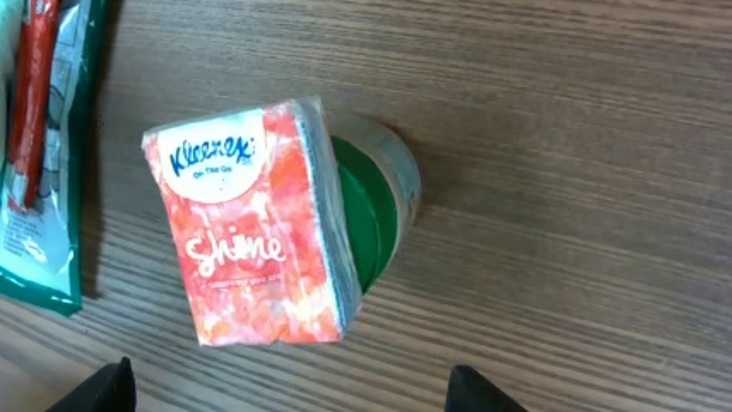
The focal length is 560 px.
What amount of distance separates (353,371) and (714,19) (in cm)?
21.9

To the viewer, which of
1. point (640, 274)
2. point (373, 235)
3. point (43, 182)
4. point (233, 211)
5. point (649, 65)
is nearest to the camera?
point (233, 211)

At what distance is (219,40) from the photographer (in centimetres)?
26.6

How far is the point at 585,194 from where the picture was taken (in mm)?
245

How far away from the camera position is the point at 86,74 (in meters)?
0.28

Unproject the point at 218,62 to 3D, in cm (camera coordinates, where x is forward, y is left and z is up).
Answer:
(26.9, 7.5, 7.2)

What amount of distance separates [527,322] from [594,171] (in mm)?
74

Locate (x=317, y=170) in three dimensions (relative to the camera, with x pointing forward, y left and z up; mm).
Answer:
(159, 14, 10)

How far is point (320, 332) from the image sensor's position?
0.555 ft

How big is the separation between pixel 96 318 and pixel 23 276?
2.17 inches

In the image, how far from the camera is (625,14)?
0.733 feet

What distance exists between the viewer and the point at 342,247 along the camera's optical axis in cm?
17.2

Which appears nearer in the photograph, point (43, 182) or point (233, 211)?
point (233, 211)

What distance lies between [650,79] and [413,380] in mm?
173

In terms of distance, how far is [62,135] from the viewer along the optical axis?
0.937 feet

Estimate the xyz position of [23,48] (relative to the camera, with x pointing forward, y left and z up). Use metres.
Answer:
(0.273, 0.184, 0.085)

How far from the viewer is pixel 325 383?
0.30 meters

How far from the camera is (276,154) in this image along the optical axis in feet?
0.51

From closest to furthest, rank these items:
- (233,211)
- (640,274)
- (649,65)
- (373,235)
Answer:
(233,211), (373,235), (649,65), (640,274)

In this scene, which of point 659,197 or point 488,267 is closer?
point 659,197

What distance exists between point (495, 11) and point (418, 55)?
35mm

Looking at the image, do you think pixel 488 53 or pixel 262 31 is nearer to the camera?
pixel 488 53

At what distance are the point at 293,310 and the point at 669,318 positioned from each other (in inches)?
6.64
